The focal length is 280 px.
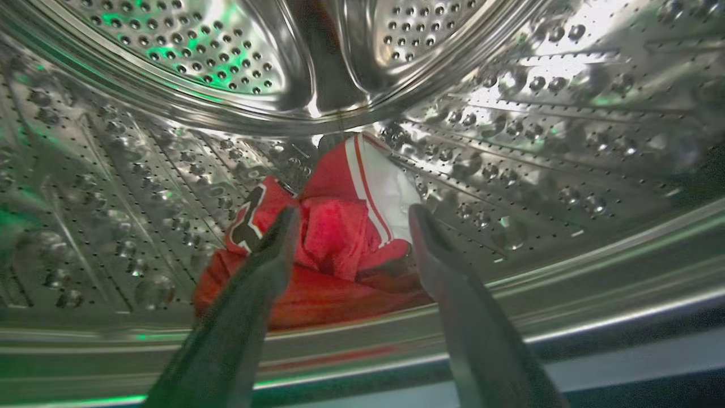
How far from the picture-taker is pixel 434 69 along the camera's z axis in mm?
317

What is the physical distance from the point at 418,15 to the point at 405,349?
295 mm

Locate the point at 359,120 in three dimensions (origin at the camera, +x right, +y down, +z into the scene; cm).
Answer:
(0.0, -9.3, 34.7)

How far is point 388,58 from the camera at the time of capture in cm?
31.3

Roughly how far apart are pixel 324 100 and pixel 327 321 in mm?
267

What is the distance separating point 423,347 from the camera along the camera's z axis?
0.428 feet

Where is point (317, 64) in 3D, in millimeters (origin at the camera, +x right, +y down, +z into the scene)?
(-47, -146, 309)

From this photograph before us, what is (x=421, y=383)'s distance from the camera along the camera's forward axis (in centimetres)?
12.2

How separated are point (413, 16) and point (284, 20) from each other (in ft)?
0.43

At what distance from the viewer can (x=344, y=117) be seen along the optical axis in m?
0.35

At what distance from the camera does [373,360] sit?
0.431ft

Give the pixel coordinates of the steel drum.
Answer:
[510, 142]

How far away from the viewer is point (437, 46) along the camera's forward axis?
0.30 m

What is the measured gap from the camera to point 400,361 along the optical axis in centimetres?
12.9
